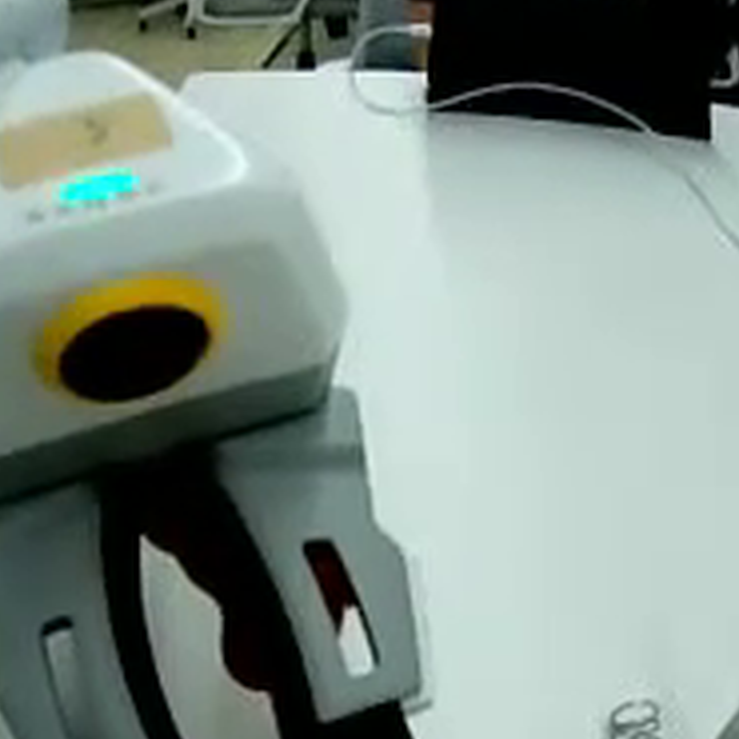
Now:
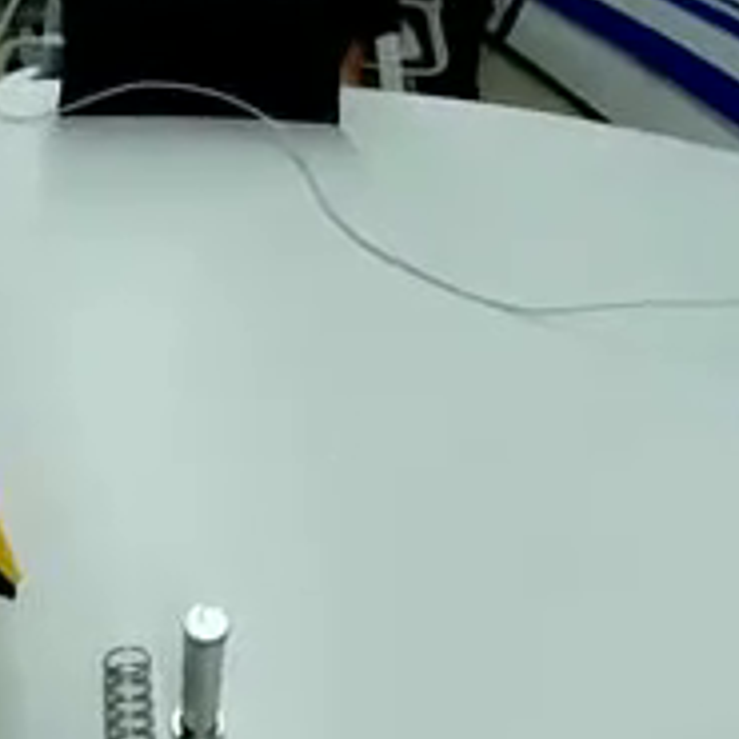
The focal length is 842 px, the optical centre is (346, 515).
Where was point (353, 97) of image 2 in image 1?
[719, 112]
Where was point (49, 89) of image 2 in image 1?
[413, 82]
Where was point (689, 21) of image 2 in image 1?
out of view
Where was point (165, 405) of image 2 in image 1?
[621, 433]
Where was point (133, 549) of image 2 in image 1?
[614, 590]
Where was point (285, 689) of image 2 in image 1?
out of view
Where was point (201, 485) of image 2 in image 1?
[672, 524]
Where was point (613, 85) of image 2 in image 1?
out of view
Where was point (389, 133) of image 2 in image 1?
out of view
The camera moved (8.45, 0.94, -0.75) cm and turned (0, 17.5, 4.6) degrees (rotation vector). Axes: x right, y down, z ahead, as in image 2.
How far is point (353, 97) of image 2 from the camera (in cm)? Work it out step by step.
In image 1: (719, 112)
Lens distortion: too large to triangulate
Depth ≈ 70.0 cm
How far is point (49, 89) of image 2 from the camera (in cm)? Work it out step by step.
In image 1: (413, 82)
Lens distortion: too large to triangulate
Depth ≈ 61.9 cm
